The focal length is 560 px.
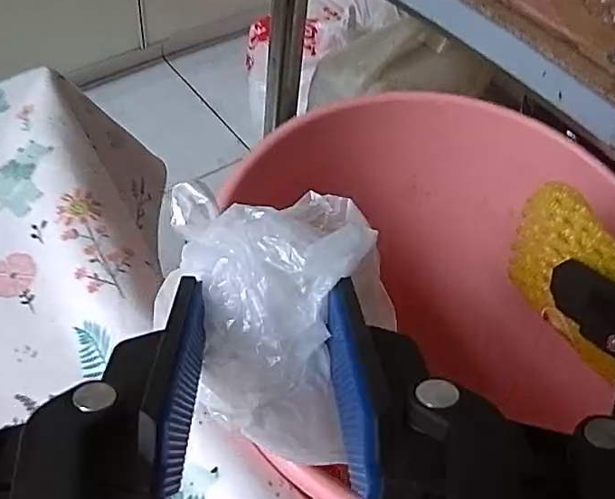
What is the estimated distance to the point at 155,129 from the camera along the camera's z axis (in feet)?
3.12

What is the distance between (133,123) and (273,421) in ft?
3.03

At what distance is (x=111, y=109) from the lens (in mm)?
963

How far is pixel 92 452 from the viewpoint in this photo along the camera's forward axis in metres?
0.07

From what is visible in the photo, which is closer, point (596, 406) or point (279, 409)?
point (279, 409)

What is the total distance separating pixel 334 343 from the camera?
0.367ft

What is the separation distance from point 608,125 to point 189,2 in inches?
34.46

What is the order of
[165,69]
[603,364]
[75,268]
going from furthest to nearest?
[165,69]
[75,268]
[603,364]

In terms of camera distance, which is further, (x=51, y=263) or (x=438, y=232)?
(x=438, y=232)

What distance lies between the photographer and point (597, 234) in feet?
0.55

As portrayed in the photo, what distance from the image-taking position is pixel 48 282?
0.21 meters

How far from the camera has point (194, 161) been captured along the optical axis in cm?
92.1

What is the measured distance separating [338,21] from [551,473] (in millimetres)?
826

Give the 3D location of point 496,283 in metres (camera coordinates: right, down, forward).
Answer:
(0.119, 0.024, 0.341)

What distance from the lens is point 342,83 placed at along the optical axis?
0.49 metres

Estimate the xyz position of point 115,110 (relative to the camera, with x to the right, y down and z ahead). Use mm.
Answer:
(-356, -251, 965)

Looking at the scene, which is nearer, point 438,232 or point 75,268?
point 75,268

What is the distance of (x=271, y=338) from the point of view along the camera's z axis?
0.383 feet

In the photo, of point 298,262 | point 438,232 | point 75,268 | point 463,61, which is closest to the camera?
point 298,262

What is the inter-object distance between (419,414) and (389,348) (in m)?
0.02

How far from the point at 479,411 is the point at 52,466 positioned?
2.39 inches

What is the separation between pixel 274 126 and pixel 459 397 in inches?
22.82

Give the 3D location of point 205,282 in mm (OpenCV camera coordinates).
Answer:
(-22, 7, 121)
